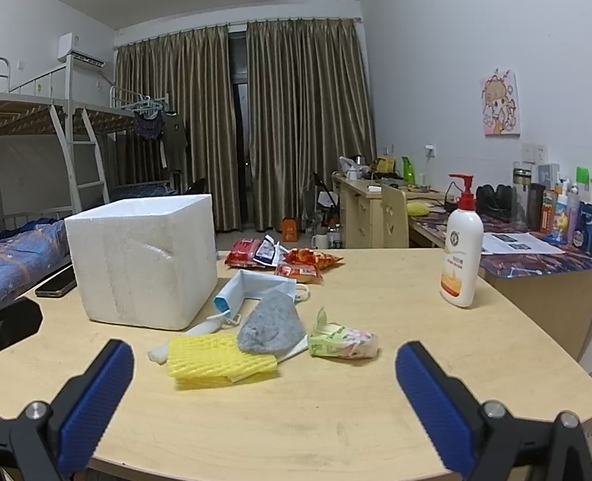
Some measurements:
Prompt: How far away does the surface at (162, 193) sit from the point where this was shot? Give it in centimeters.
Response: 342.5 centimeters

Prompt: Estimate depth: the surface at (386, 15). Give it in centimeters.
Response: 244.0 centimeters

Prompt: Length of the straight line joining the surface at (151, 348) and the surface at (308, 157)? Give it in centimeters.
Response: 353.0 centimeters

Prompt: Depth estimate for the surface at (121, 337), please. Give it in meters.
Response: 0.359 meters

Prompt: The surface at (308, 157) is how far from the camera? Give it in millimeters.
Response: 3672 millimeters

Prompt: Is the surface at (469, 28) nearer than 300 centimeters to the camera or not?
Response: yes

